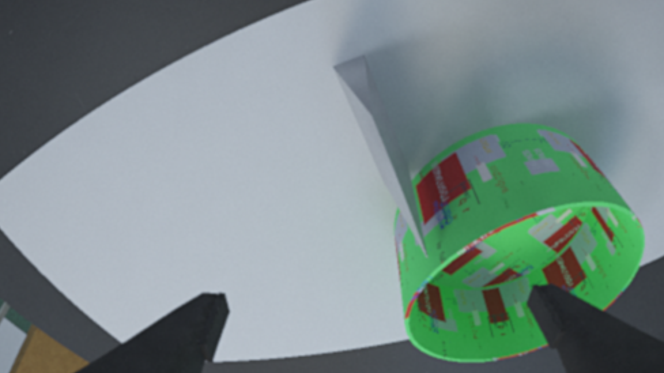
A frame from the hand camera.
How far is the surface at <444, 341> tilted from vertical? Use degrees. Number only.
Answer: 0
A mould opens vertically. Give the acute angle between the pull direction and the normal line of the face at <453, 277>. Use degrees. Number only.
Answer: 0
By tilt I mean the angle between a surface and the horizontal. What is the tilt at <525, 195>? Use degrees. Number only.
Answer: 90
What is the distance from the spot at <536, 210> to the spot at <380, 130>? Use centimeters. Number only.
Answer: 7
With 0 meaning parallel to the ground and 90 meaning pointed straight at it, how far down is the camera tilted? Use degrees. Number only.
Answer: 52
